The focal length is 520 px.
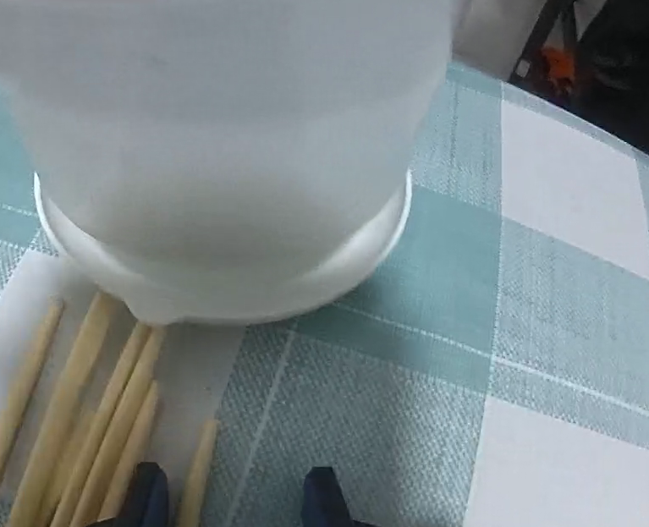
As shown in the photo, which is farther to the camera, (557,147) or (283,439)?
(557,147)

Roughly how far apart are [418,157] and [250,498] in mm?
120

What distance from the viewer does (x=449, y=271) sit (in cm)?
15.0

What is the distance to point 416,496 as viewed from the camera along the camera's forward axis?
0.372 feet

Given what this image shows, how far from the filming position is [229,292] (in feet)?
0.387

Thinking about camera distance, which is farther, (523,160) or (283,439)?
(523,160)

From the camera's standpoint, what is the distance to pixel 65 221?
11.7 cm

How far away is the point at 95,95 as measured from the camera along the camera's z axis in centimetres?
6.8

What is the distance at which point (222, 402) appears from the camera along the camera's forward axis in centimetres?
11.8

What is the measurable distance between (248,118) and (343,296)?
0.073m

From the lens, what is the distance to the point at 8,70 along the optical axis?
2.62 inches

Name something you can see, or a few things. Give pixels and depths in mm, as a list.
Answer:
- big white holder (215, 97): 70 mm
- loose chopsticks (89, 436): 107 mm
- desk (604, 285): 159 mm

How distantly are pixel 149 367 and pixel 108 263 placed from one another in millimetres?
27

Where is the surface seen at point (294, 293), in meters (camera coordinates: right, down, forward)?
(-0.007, 0.007, 0.122)

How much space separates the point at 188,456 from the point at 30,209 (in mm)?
89

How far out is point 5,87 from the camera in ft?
0.241

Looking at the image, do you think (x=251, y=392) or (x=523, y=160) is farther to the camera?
(x=523, y=160)

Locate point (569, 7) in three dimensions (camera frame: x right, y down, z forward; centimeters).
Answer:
(44.5, -46.4, 77.4)
